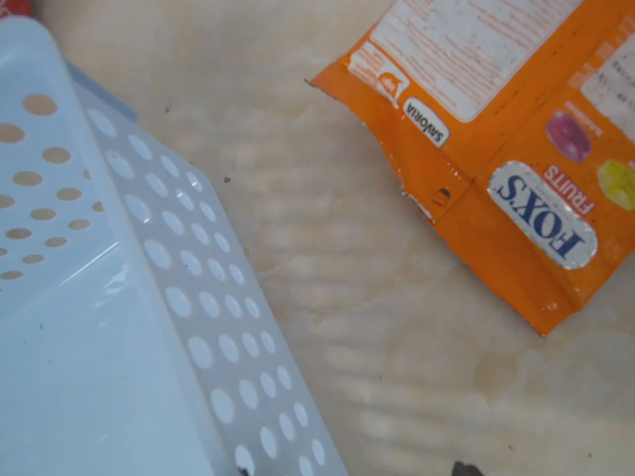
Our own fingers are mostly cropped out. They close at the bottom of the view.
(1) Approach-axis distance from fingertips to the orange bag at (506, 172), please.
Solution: Approximately 0.071 metres
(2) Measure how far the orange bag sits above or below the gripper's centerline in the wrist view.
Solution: Up 0.062 metres
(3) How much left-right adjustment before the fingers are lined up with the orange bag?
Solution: Right 0.057 metres
